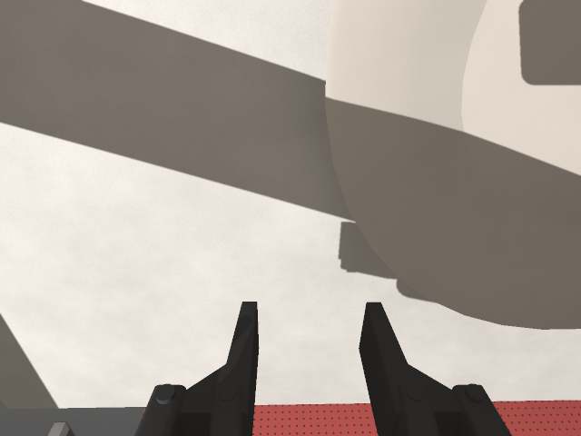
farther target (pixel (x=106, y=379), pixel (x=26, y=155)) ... Pixel (x=106, y=379).
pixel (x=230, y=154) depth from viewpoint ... 16.5 cm.
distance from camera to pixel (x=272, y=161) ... 16.7 cm.
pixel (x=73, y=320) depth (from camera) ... 22.1 cm.
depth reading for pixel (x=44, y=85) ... 14.8 cm.
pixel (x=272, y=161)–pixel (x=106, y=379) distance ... 20.1 cm.
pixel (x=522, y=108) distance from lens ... 15.1 cm.
